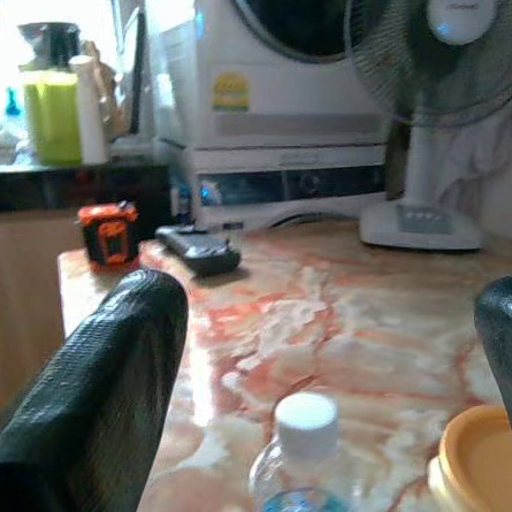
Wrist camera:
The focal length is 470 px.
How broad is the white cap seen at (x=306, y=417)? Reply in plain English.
The true width of the white cap seen at (x=306, y=417) is 3 cm.

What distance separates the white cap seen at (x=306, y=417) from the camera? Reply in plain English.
The depth of the white cap seen at (x=306, y=417) is 22 cm.

